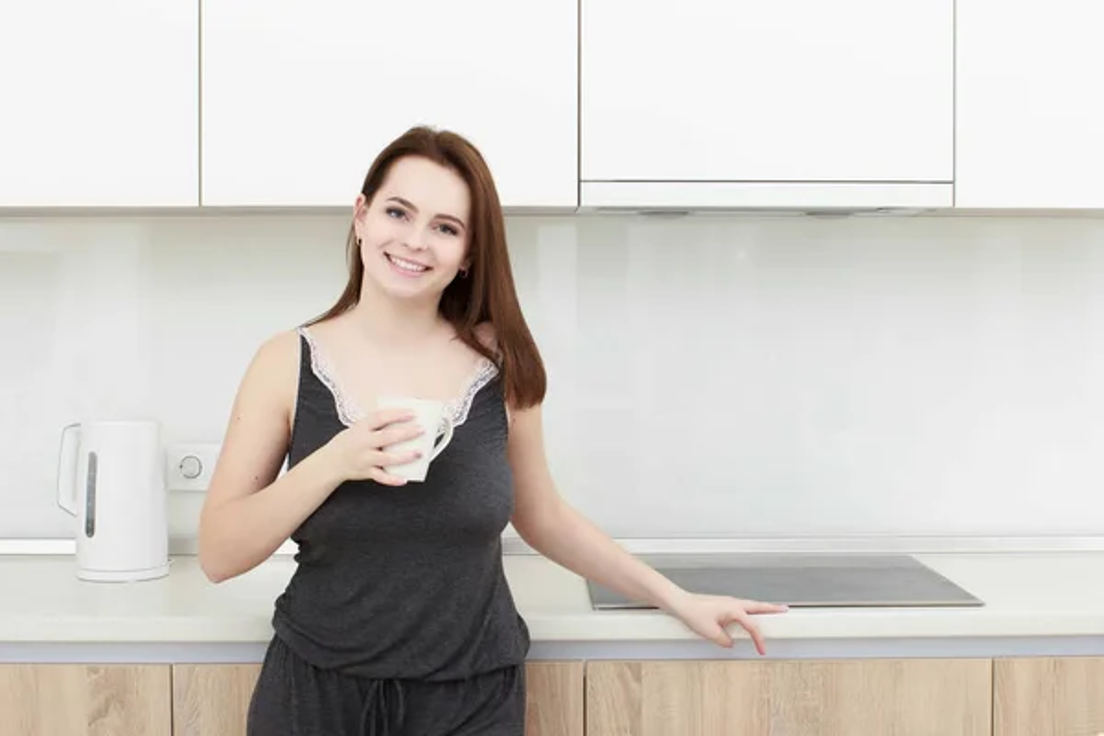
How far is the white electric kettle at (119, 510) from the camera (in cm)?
208.4
